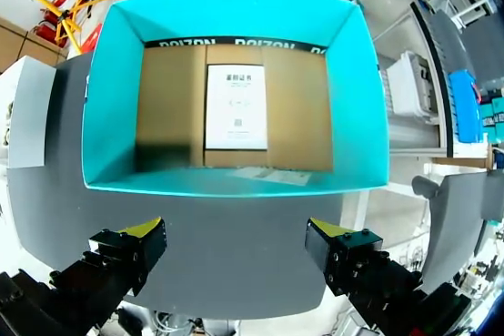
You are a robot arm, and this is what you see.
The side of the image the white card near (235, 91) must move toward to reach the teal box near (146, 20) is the left.
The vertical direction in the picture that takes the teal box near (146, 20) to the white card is down.
